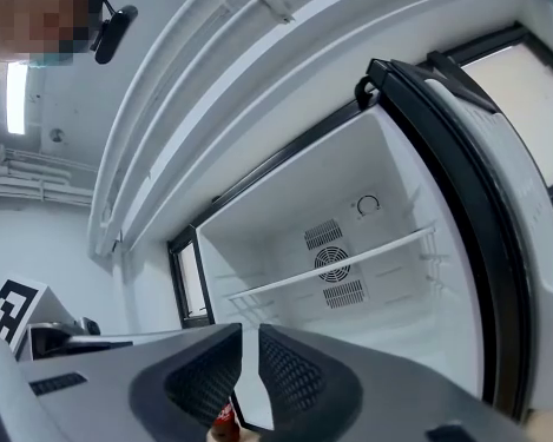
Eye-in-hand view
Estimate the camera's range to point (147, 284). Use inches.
54.7in, roughly.
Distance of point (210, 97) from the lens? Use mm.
Roughly 826mm.
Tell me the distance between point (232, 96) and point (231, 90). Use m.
0.037m
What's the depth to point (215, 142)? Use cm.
The depth is 102.5cm.
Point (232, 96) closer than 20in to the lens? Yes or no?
no
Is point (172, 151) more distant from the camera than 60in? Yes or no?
no
